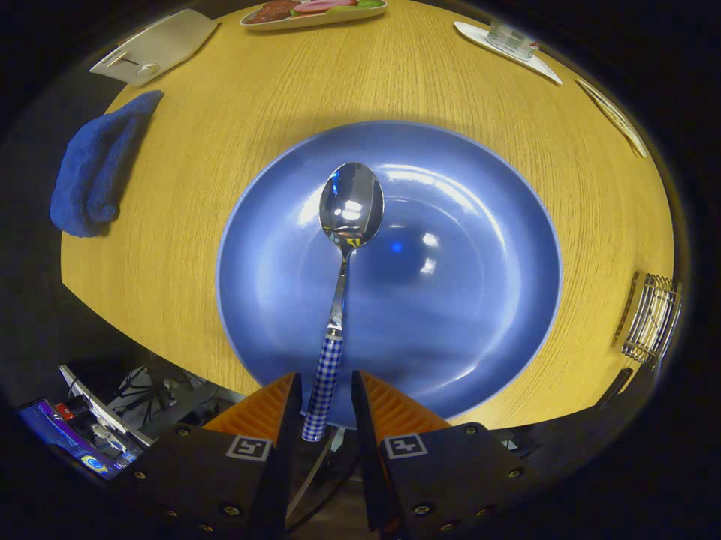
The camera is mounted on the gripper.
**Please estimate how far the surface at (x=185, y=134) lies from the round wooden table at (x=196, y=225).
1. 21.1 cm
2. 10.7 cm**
2. 10.7 cm

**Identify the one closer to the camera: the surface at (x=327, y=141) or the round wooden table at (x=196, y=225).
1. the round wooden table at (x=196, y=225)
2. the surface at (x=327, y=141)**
2. the surface at (x=327, y=141)

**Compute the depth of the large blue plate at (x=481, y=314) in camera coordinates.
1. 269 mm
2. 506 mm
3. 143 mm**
3. 143 mm

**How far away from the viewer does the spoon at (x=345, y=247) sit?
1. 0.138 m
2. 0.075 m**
1. 0.138 m

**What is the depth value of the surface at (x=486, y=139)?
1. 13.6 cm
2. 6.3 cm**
1. 13.6 cm

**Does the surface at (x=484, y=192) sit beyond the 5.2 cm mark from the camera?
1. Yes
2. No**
1. Yes

